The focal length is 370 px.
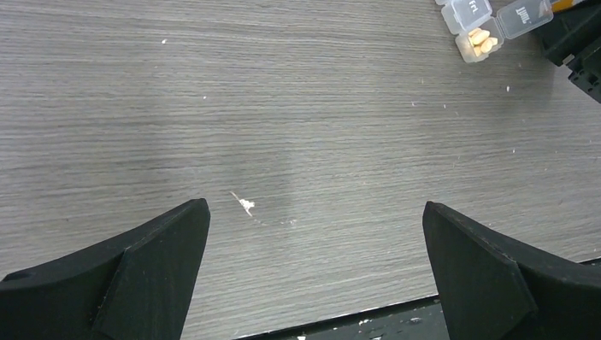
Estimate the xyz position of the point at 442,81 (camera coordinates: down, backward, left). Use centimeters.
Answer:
(-8.1, -32.7, -12.9)

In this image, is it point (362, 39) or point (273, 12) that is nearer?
point (273, 12)

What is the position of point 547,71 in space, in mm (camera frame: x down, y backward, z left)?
(-103, -368, -259)

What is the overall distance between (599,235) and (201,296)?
43.5cm

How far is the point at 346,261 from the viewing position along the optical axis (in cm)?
30.4

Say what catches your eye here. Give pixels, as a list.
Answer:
- small clear plastic pill box (470, 8)

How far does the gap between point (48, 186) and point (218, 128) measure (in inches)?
4.37

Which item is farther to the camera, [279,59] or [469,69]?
[469,69]

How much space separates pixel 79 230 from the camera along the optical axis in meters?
0.24

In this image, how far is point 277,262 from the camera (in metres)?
0.29

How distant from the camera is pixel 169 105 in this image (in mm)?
258

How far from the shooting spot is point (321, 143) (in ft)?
0.96

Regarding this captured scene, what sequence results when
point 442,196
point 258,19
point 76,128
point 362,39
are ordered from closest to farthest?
point 76,128 < point 258,19 < point 362,39 < point 442,196

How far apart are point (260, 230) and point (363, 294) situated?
0.349 ft

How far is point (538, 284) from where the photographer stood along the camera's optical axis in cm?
7.1

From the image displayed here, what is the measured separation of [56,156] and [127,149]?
0.04m

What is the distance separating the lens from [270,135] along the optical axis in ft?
0.92

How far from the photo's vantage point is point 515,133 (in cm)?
35.7
